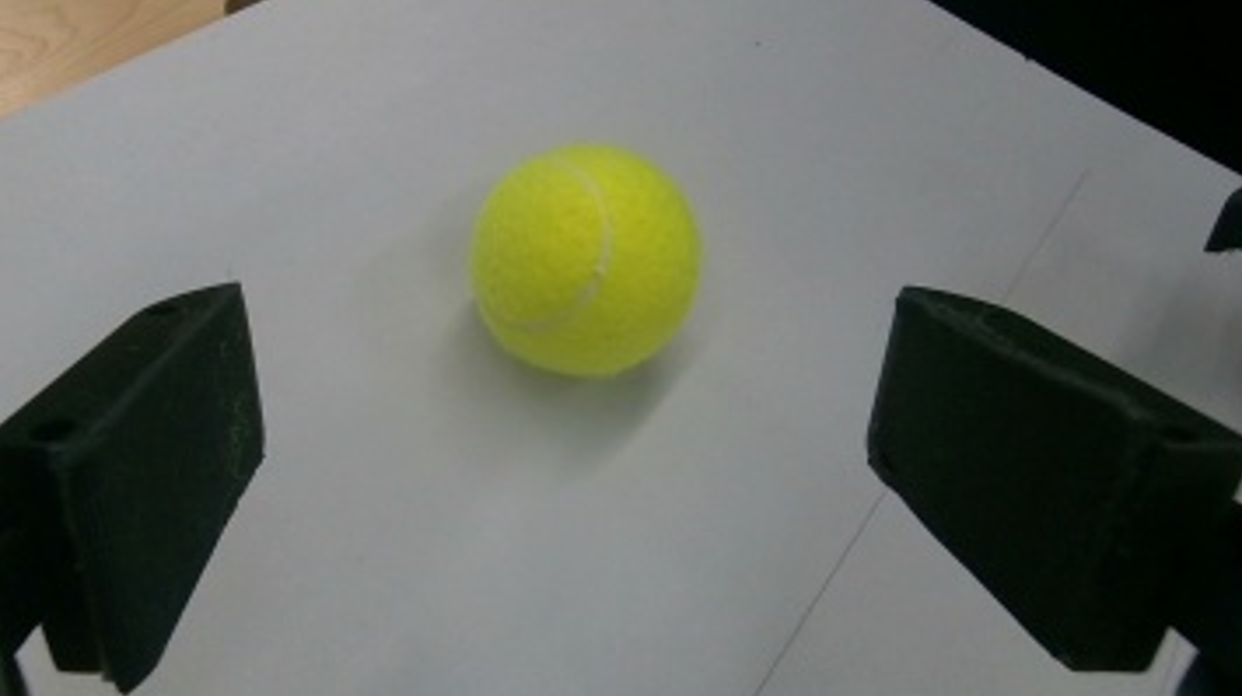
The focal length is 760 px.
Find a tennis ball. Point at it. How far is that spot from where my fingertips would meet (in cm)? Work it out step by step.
Where the fingertips would meet: pixel (550, 359), depth ≈ 10.8 cm
Tennis ball: pixel (586, 264), depth ≈ 19.2 cm
Forward = object depth - fingertip depth = 19.2 - 10.8 = 8.4 cm
Right of the fingertips ≈ 1.3 cm
Down from the fingertips ≈ -2.8 cm
Distance = √(forward² + right² + down²) = √(8.4² + 1.3² + (-2.8)²) = 8.9 cm
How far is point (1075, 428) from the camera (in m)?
0.07
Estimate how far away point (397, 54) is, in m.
0.30
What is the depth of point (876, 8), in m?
0.38
